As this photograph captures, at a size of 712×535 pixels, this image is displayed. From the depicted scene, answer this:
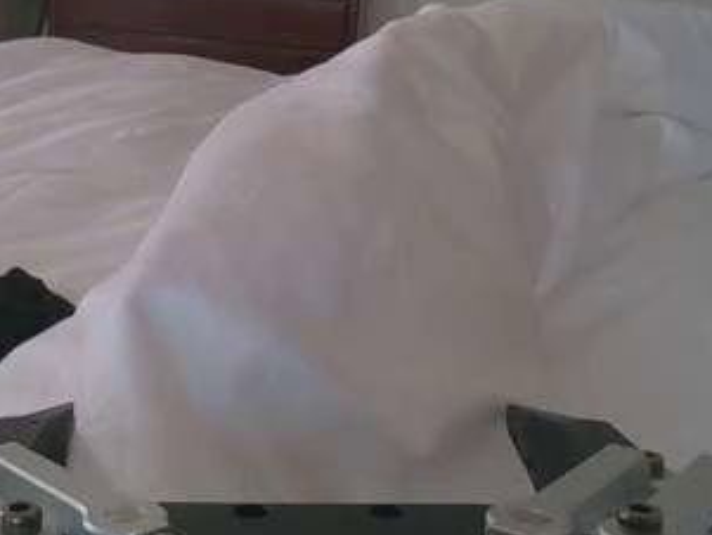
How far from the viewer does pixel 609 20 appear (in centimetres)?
77.4

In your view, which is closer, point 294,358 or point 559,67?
point 294,358

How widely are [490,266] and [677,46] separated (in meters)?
0.657

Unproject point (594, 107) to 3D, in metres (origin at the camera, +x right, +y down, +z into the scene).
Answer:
(0.145, -0.098, 0.581)

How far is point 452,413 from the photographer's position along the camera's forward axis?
0.224 metres

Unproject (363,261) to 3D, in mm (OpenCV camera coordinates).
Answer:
(1, -2, 236)

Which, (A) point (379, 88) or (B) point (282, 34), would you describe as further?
(B) point (282, 34)

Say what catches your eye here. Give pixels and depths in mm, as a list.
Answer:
- duvet mound [452, 230]: 269 mm

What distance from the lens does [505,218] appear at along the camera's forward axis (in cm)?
29.8

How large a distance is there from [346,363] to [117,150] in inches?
35.42

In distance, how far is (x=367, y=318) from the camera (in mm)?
226

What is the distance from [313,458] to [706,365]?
34.0cm

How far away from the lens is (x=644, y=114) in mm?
785

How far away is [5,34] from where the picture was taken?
3299 mm

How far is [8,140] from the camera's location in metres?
1.063

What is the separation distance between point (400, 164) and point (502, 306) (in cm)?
5.2

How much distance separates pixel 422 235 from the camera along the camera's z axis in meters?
0.258

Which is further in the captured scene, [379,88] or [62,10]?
[62,10]
